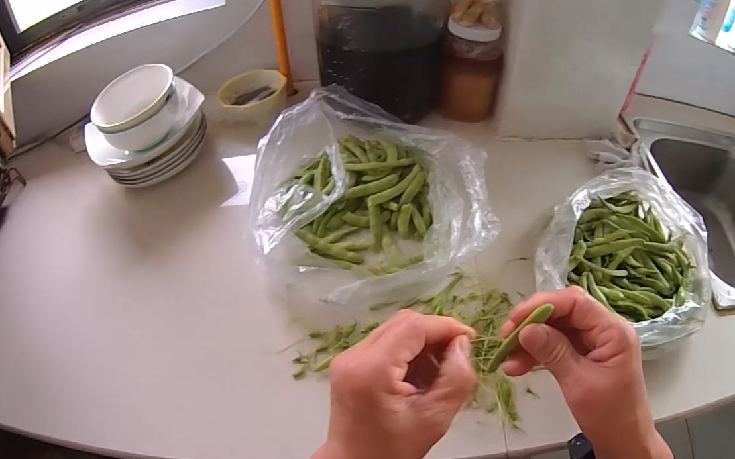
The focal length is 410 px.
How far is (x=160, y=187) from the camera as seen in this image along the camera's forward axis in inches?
22.26

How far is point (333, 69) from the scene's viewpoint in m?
0.506

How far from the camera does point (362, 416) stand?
0.202 metres

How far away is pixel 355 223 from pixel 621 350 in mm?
318

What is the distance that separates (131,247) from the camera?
0.534m

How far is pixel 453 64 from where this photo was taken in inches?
20.60

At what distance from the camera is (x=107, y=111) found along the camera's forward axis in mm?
479

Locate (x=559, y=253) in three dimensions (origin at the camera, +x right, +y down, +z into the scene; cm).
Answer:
(18.6, 2.1, 36.7)

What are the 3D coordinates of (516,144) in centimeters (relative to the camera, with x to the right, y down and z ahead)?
(21.5, -12.8, 56.2)

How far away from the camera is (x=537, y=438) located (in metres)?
0.316

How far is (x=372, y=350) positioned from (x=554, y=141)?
0.486m

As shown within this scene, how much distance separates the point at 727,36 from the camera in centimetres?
53.5

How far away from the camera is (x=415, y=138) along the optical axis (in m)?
0.462

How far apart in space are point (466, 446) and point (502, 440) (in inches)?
1.38

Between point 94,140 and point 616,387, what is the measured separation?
0.678 m

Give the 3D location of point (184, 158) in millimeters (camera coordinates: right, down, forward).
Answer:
(-258, -105, 533)
